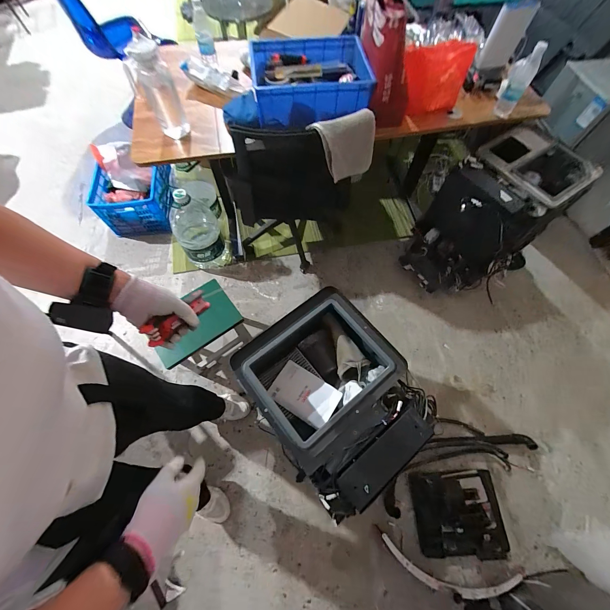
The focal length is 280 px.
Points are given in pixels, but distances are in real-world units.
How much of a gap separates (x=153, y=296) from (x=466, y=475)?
136.0 cm

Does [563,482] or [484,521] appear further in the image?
[563,482]

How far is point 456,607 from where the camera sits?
3.262ft

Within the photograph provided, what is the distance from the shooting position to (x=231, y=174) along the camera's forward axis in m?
1.116

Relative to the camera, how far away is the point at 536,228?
112.6 centimetres

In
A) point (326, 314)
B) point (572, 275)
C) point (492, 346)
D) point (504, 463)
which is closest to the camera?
point (326, 314)

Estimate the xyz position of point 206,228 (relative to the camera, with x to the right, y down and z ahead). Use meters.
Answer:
(-0.533, -0.411, 1.496)

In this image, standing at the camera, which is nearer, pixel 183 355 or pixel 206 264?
pixel 183 355

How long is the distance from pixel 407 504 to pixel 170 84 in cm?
173.6

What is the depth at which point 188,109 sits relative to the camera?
3.388 feet

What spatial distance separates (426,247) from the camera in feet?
4.771

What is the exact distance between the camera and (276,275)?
1.567 m

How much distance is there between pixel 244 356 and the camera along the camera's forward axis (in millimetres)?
770

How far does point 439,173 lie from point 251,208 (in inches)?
48.47

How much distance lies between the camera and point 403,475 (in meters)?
1.173

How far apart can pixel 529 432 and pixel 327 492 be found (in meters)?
1.132

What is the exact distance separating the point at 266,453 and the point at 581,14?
2527 millimetres

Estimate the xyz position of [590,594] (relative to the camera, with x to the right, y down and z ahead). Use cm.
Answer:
(94.7, 95.9, 91.6)

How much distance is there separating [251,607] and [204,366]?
0.914 m

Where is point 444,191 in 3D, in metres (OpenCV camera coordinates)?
(0.630, -0.516, 1.251)

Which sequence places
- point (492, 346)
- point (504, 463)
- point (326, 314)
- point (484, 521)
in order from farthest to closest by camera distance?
1. point (492, 346)
2. point (504, 463)
3. point (484, 521)
4. point (326, 314)

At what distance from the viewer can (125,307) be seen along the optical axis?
0.426m

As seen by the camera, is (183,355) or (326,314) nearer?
(326,314)
